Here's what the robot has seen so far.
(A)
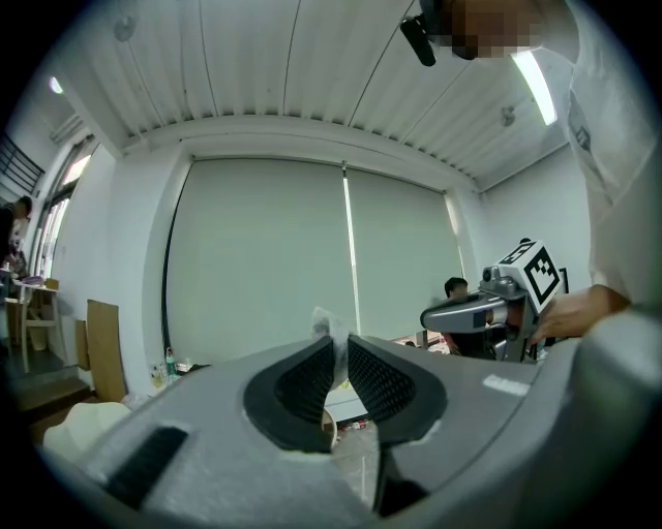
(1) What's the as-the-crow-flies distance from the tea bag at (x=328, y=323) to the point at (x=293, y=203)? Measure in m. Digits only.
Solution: 1.47
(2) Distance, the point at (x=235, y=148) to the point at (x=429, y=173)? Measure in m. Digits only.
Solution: 2.45
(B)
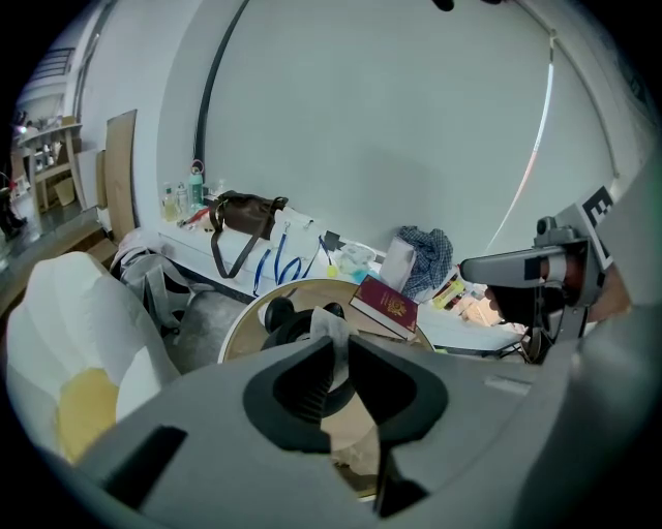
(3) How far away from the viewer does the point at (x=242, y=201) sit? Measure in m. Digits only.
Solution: 0.68
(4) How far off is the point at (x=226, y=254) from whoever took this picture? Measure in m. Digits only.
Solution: 0.64
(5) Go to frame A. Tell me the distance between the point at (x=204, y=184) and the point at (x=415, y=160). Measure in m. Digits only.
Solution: 2.46
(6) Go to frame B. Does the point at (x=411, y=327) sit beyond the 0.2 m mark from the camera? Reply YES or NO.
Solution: YES.
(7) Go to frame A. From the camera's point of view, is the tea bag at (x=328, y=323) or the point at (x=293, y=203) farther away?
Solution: point at (x=293, y=203)
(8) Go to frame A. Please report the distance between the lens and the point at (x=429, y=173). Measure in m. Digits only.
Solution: 1.83
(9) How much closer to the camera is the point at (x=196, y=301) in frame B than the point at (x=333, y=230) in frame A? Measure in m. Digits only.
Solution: 0.74
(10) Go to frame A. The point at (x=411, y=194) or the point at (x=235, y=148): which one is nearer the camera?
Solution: point at (x=235, y=148)
